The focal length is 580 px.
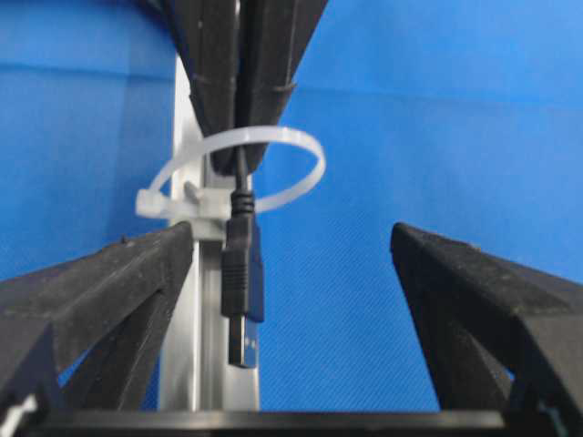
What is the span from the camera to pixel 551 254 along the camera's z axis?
9.94 inches

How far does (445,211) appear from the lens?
25.7 cm

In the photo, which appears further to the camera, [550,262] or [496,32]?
[496,32]

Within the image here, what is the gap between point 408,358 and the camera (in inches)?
8.43

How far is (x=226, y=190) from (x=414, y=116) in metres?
0.126

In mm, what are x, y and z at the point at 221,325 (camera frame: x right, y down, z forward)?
(-18, 34, 176)

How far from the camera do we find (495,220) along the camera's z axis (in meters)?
0.258

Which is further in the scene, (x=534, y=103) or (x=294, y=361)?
(x=534, y=103)

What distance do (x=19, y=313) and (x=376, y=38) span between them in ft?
0.901

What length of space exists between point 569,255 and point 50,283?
229 mm

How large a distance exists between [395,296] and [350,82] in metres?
0.119

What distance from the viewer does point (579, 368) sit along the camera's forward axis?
0.236 ft

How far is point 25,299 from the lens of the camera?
0.087 m

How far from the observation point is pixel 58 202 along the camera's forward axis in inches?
8.96

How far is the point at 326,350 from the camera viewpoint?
0.211 meters

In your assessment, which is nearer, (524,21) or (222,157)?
(222,157)

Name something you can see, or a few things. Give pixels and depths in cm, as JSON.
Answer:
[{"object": "plug", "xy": [244, 274], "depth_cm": 13.8}]

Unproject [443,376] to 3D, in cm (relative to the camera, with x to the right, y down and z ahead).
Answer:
(3.4, 3.4, 12.2)
